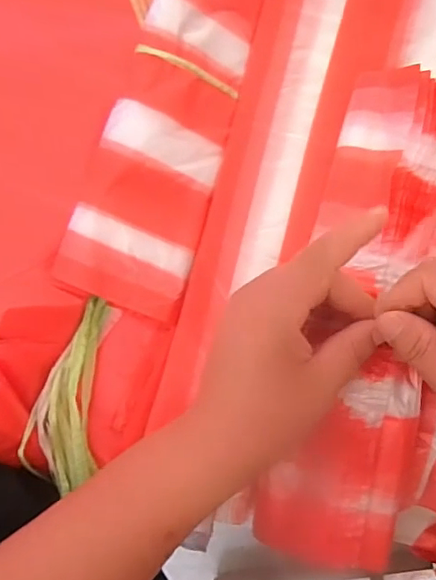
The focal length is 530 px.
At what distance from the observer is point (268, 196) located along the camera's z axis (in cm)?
35.7

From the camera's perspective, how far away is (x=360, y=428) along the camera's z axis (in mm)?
302

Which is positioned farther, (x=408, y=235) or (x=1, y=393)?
(x=1, y=393)

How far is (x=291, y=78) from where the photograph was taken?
1.191 feet

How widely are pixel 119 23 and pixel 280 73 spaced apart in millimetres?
114

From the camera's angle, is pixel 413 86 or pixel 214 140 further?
pixel 214 140

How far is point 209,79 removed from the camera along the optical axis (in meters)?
0.363

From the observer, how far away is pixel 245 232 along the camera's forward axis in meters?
0.357

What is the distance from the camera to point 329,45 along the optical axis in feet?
1.185

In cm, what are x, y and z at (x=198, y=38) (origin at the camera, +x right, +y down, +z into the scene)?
(-1.1, -16.0, 36.0)

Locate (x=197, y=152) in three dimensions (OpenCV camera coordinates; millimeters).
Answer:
(-12, -89, 361)

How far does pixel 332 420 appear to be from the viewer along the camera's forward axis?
304mm

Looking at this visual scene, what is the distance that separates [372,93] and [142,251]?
0.176m

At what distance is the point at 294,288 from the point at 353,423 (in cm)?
10.4

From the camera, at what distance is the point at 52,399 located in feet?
1.211

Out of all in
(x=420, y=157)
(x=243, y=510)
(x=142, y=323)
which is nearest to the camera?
(x=420, y=157)

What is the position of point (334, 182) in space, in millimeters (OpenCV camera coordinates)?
(74, -67, 334)

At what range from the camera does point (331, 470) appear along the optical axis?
30.3 centimetres

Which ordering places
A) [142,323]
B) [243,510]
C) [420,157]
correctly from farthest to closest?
[142,323] → [243,510] → [420,157]

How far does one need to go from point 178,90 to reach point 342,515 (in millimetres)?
288

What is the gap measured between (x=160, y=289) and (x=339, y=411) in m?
0.142

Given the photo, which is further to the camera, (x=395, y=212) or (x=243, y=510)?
(x=243, y=510)

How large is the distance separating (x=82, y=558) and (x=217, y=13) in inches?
13.19
